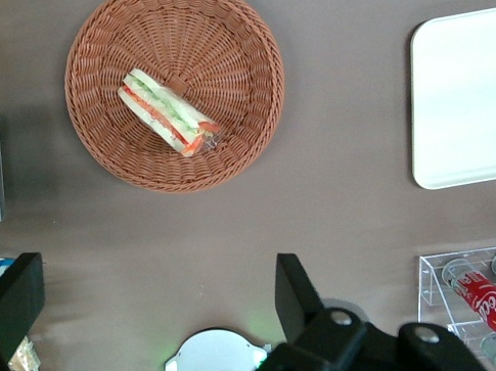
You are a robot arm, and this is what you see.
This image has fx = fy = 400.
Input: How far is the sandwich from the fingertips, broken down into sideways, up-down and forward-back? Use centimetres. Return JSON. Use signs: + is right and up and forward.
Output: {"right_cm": 0.9, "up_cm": 0.3, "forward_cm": 32.2}
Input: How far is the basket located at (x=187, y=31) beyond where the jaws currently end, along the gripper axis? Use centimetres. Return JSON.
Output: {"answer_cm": 41.1}
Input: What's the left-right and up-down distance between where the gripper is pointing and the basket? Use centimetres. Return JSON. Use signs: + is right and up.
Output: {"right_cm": 0.9, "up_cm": 12.7}
